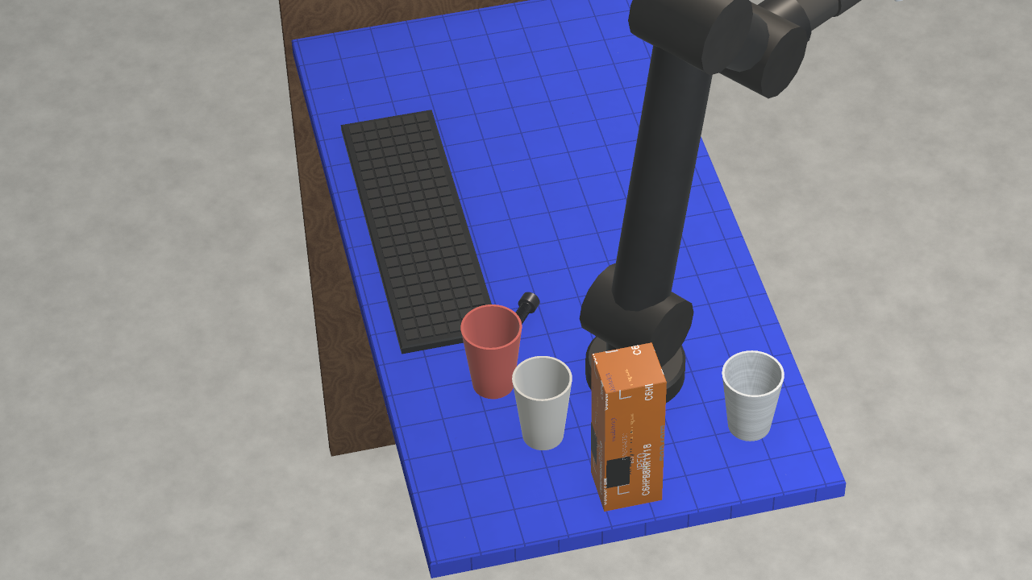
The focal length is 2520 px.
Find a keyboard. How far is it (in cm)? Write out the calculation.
Location: (416, 228)
Opposite edges: (372, 242), (464, 217)
Apparent size = sqrt((464 - 372)^2 + (242 - 217)^2) = 95 px
Actual size: about 13.0 cm
Depth = focal length * actual size / apparent size = 2520 * 13.0 / 95 = 344.8 cm
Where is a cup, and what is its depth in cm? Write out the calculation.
Location: (751, 393)
Opposite edges: (753, 350), (753, 441)
Apparent size = 441 - 350 = 91 px
Actual size: about 11.3 cm
Depth = focal length * actual size / apparent size = 2520 * 11.3 / 91 = 312.9 cm
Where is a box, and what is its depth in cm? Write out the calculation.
Location: (627, 426)
Opposite edges: (591, 426), (664, 426)
Apparent size = 664 - 591 = 73 px
Actual size: about 8.9 cm
Depth = focal length * actual size / apparent size = 2520 * 8.9 / 73 = 307.2 cm
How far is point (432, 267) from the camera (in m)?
3.320
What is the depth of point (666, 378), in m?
3.155
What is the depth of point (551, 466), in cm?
310.6
